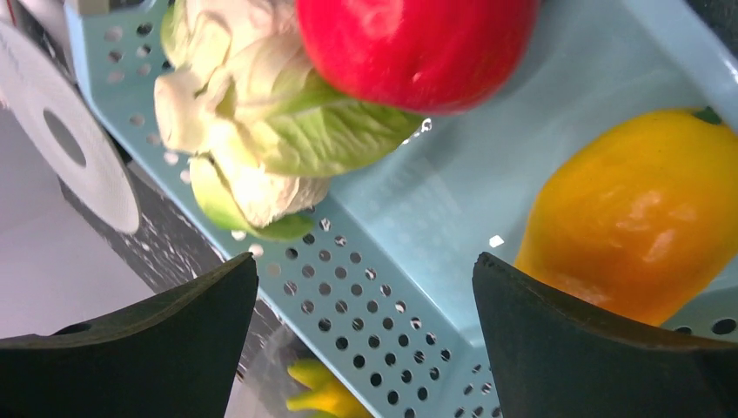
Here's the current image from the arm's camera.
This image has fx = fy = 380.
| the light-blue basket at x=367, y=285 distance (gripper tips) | 4 inches |
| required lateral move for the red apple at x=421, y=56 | Right |
